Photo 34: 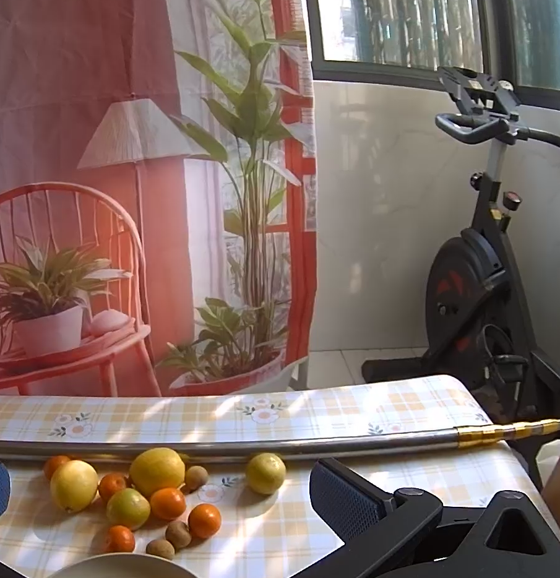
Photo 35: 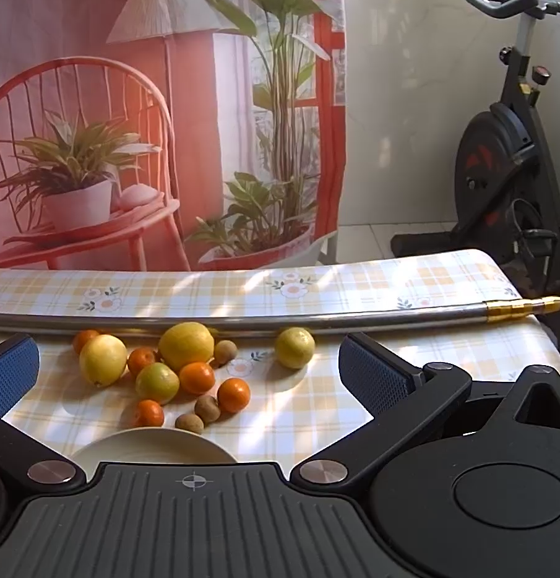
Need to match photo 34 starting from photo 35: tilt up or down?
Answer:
up
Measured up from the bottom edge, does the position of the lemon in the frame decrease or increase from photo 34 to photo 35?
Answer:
increase
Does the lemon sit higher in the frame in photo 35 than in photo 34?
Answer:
yes
